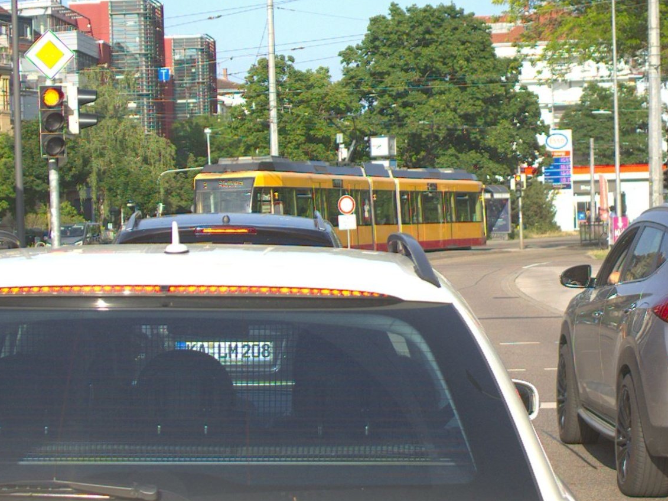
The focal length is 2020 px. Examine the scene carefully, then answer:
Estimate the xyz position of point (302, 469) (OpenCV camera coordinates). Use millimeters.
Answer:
(-55, 372, 3455)

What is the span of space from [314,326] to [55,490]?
0.61 metres

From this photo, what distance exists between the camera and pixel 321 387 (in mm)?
3561

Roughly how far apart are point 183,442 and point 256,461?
16 centimetres

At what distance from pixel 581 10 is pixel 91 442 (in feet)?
229

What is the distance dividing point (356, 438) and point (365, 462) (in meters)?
0.10

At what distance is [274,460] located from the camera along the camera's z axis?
11.4ft

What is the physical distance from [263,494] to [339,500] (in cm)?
14

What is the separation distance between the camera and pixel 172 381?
3.63 m

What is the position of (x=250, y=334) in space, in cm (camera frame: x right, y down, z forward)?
(-16, 16, 379)

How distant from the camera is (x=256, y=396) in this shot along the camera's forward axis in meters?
3.58

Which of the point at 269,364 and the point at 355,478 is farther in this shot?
the point at 355,478

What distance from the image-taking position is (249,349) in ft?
12.4

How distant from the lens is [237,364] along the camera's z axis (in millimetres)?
3633

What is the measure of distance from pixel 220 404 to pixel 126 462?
21 centimetres

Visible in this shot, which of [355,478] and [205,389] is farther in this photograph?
[355,478]

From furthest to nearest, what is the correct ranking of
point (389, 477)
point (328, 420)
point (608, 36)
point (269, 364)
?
point (608, 36)
point (389, 477)
point (269, 364)
point (328, 420)

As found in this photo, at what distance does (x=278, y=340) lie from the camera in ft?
11.8

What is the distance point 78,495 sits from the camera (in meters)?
3.43

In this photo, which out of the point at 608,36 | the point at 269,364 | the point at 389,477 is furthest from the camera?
the point at 608,36

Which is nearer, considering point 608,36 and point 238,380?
point 238,380

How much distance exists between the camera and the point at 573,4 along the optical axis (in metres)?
70.4

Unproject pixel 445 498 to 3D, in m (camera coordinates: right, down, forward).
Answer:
(0.19, 0.41, 3.39)
